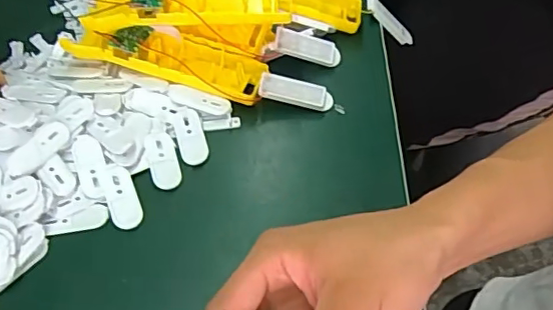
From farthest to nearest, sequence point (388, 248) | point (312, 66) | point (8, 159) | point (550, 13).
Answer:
1. point (550, 13)
2. point (312, 66)
3. point (8, 159)
4. point (388, 248)

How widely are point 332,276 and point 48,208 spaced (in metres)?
0.199

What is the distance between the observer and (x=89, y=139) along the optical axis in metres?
0.394

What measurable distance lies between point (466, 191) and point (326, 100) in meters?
0.160

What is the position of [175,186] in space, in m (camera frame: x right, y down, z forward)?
(-0.070, 0.022, 0.388)

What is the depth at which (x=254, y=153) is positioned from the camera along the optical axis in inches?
16.35

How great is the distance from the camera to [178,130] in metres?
0.415

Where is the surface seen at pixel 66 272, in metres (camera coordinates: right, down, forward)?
(-0.130, 0.073, 0.346)

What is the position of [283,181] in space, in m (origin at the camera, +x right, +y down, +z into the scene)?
(0.005, 0.019, 0.400)

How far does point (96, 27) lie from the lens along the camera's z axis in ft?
1.400

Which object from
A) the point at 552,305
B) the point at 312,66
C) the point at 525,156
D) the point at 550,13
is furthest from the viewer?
the point at 550,13

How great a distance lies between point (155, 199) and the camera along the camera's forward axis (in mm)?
381

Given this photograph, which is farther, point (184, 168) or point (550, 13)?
point (550, 13)

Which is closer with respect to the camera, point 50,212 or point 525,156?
point 525,156

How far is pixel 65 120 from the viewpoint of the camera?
15.57 inches

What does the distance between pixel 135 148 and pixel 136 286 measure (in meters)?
0.101

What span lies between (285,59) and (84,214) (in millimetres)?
199

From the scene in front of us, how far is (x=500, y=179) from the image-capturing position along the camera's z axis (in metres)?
0.309

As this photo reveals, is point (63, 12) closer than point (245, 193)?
No

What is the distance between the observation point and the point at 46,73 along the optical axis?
449mm

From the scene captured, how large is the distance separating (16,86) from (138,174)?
126 millimetres

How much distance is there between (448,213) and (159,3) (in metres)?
0.264

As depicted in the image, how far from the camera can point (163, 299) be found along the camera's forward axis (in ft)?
1.100
